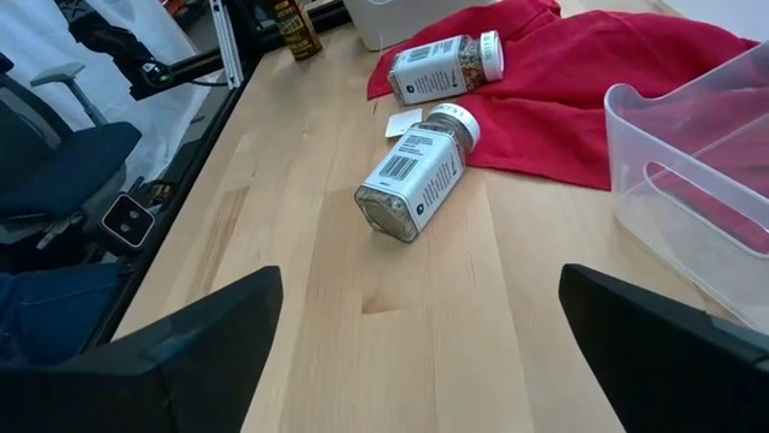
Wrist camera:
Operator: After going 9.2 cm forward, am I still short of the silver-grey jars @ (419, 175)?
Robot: Yes
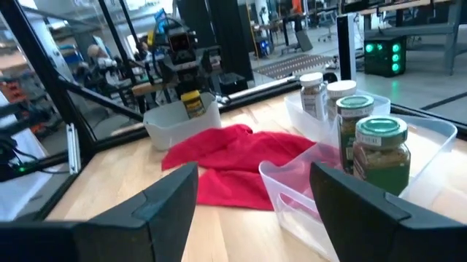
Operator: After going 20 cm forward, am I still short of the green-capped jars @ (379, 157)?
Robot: No
